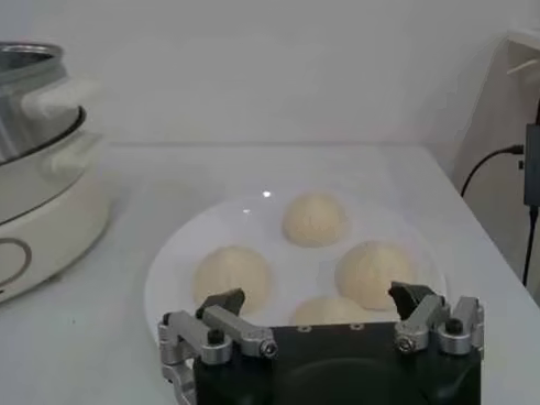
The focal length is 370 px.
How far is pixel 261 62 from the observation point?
25.62 inches

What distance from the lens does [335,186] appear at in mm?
591

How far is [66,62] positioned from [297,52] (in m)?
0.410

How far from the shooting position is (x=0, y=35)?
2.147 ft

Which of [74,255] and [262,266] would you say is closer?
[262,266]

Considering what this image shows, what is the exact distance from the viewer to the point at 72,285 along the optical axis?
0.435 metres

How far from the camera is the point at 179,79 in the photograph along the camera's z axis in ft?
2.231

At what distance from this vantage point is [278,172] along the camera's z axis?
0.644 m

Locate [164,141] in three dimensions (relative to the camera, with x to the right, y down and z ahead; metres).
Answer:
(-0.210, -0.122, 0.753)

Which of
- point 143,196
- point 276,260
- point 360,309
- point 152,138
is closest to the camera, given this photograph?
point 360,309

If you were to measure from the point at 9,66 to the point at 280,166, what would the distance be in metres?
0.403

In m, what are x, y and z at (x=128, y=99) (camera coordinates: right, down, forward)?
(-0.264, -0.192, 0.707)

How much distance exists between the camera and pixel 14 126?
14.45 inches

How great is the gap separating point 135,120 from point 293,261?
0.470 metres

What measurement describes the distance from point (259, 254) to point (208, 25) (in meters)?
0.418

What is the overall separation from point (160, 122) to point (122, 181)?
0.487 feet

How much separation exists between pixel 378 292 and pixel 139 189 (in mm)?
429

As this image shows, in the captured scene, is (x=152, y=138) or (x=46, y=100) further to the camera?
(x=152, y=138)

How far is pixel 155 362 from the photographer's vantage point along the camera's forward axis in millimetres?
338

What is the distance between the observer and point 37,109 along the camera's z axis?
0.368 m

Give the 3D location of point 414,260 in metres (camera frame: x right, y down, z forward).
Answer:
(0.166, 0.067, 0.407)

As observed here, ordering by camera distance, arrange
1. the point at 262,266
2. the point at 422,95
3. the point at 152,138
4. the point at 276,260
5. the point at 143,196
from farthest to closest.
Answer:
1. the point at 152,138
2. the point at 422,95
3. the point at 143,196
4. the point at 276,260
5. the point at 262,266

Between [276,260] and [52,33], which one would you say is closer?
[276,260]
